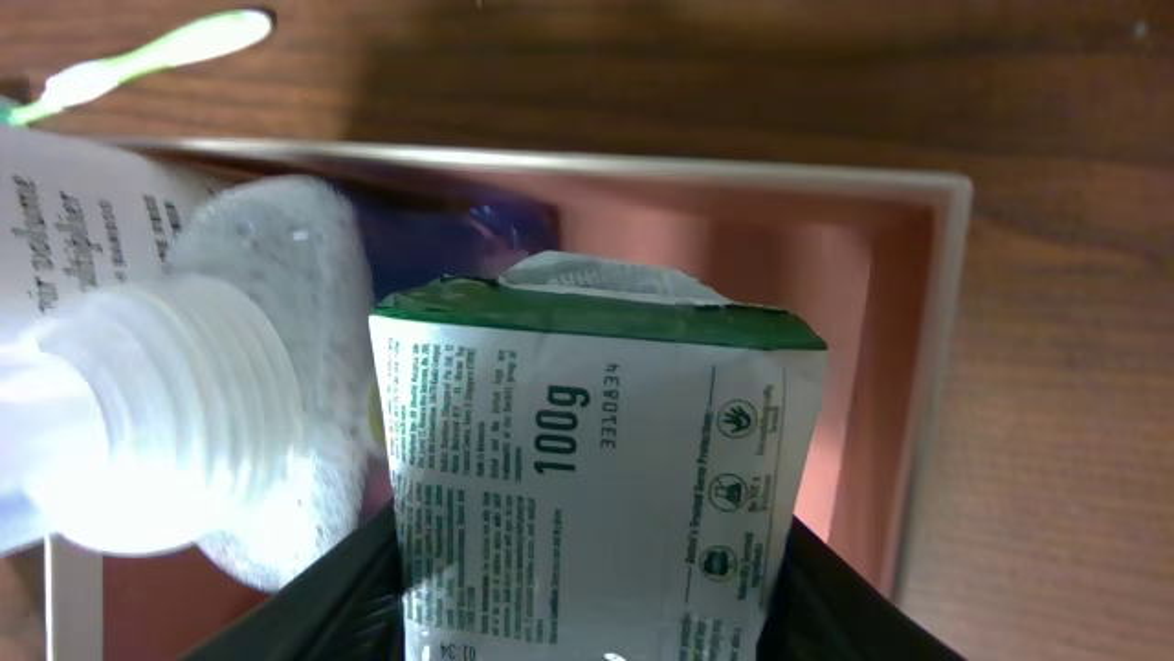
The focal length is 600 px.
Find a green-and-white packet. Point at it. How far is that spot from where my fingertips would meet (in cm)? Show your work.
Where the fingertips would meet: at (580, 546), depth ≈ 9.5 cm
Green-and-white packet: at (600, 395), depth ≈ 6.7 cm
Ahead = object depth - fingertip depth = 6.7 - 9.5 = -2.8 cm
Right of the fingertips ≈ 0.2 cm
Down from the fingertips ≈ -2.7 cm
Distance = sqrt(ahead^2 + right^2 + down^2) = sqrt((-2.8)^2 + 0.2^2 + (-2.7)^2) = 3.9 cm
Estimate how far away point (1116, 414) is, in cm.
14.6
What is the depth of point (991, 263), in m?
0.153
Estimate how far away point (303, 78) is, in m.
0.223
